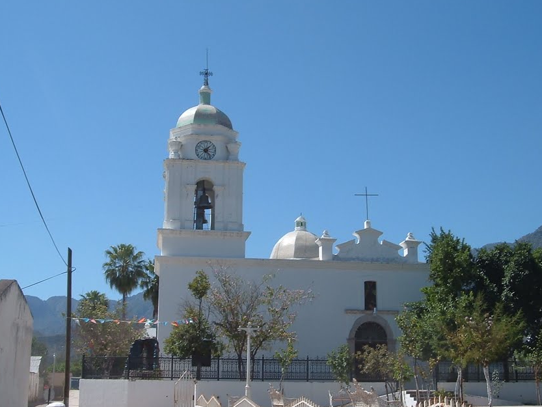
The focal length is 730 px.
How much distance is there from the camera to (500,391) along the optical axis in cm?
2830

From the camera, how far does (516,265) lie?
3183 cm

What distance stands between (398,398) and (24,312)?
45.9 ft

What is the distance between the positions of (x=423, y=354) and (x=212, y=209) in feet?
38.9

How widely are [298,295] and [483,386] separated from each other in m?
8.70

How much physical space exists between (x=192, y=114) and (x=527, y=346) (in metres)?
18.0

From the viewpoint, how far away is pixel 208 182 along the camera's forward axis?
34.1 metres

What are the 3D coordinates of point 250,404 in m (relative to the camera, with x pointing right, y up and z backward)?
(-0.48, -4.65, -16.94)

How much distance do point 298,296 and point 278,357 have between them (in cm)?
446

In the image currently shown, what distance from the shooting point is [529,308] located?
31.8 metres

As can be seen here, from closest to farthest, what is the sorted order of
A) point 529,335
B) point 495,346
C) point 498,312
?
point 495,346, point 498,312, point 529,335

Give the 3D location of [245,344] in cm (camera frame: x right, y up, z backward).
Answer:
(-104, -575, -2987)

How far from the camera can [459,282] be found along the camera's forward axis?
104ft

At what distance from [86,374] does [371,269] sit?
47.5ft

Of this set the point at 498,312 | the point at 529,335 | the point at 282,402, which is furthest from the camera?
the point at 529,335

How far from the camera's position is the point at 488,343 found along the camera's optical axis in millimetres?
22514

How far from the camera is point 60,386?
188 ft

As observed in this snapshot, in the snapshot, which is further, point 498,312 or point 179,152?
point 179,152

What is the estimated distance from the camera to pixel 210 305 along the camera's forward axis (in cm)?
3082

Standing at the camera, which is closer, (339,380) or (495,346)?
(495,346)

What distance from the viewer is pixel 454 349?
25.0 meters

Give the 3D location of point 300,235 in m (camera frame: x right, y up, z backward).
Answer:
(1.54, -1.65, -37.85)

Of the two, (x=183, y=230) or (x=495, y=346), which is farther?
(x=183, y=230)
